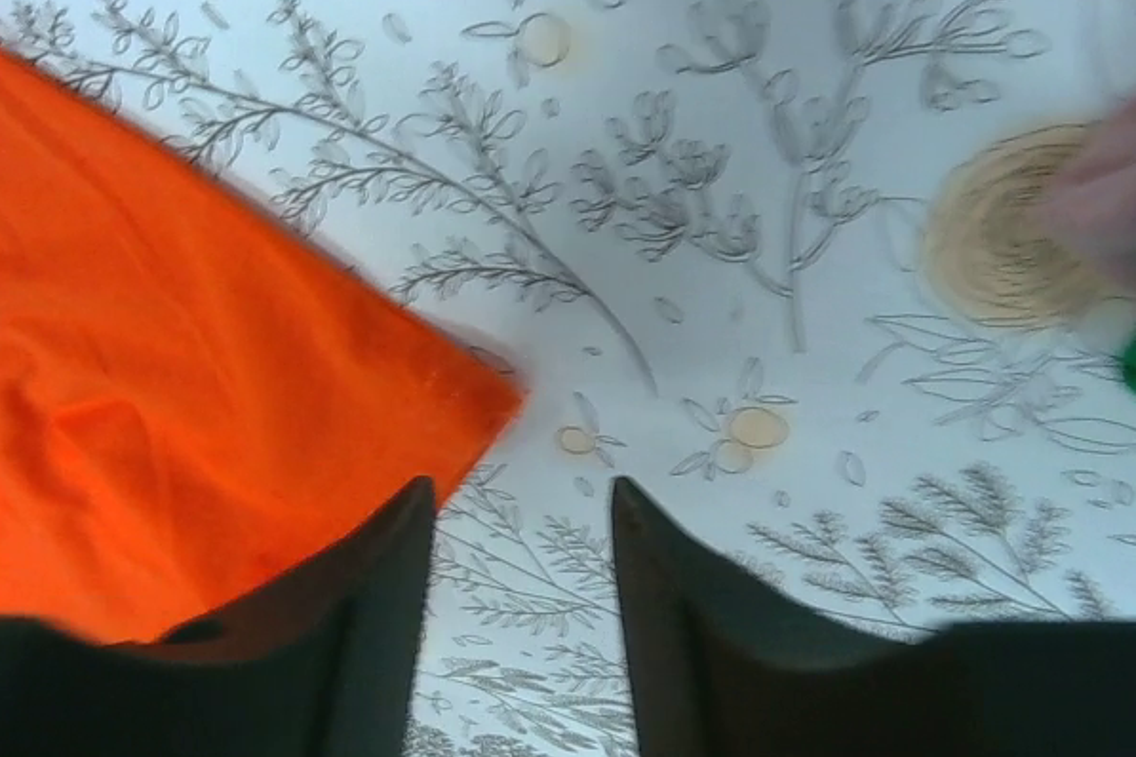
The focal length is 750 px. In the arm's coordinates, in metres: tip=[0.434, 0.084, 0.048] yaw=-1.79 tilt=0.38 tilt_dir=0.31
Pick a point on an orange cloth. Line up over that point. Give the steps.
Orange cloth: at (170, 400)
Where the gripper would land: (551, 401)
Offset right in the image ≈ -0.103 m
Offset up in the image ≈ -0.011 m
Image right, in the arm's axes = (cos(yaw), sin(yaw)) = (cos(-1.79), sin(-1.79)) = (-0.217, -0.976)
Image up, in the arm's axes = (-sin(yaw), cos(yaw)) = (0.976, -0.217)
Move = offset right × image right + offset up × image up = -0.103 × (-0.217, -0.976) + (-0.011) × (0.976, -0.217) = (0.012, 0.103) m
Goal = tip + move = (0.434, 0.084) + (0.012, 0.103) = (0.446, 0.187) m
Distance to move = √(0.012² + 0.103²) = 0.104 m
Lined up before the move (within 0.02 m)? 0.104 ≥ 0.02, so no
